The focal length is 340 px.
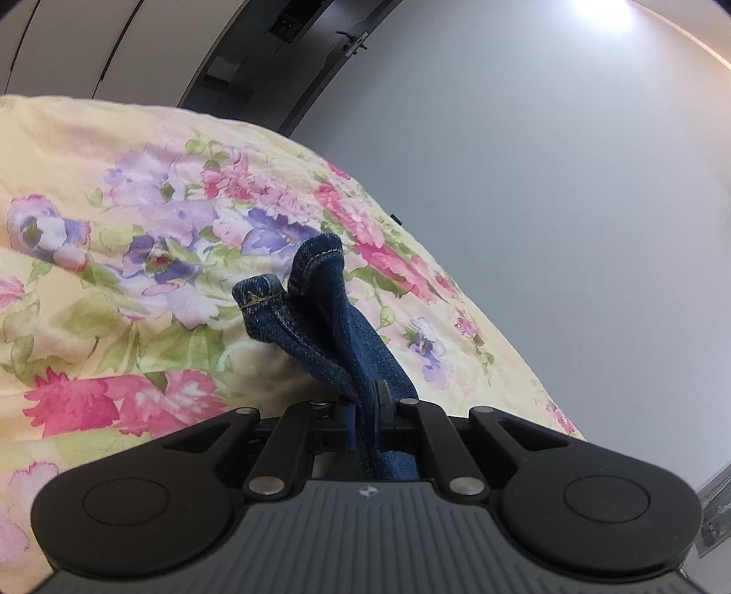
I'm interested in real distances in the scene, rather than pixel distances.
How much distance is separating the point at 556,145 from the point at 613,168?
13.39 inches

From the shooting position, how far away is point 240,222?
1.062 ft

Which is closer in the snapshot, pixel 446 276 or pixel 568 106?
pixel 446 276

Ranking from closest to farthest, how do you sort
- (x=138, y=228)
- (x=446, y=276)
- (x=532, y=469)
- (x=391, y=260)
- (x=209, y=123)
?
(x=532, y=469) → (x=138, y=228) → (x=209, y=123) → (x=391, y=260) → (x=446, y=276)

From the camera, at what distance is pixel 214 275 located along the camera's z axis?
0.26 meters

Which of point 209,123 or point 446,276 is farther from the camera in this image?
point 446,276

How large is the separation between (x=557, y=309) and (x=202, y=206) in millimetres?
1720

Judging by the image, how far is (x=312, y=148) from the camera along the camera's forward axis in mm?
2134

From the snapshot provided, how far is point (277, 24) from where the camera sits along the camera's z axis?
3015mm

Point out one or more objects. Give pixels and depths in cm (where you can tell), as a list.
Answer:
- plain grey wall [570, 205]: 148.1 cm
- blue denim pants [352, 347]
- dark doorway [273, 41]: 299.3 cm
- floral bedspread [114, 320]: 17.0 cm

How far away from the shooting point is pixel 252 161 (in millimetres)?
411

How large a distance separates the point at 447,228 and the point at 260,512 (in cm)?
188.7

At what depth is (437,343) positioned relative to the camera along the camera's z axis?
431 millimetres

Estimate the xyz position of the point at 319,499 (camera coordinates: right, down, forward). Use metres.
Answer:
(-0.009, 0.037, 0.056)

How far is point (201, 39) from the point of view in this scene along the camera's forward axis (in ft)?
3.25

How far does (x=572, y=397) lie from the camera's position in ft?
5.11

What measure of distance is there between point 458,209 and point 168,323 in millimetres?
1783

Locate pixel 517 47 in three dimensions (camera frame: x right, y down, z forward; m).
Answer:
(0.869, -1.491, 1.410)
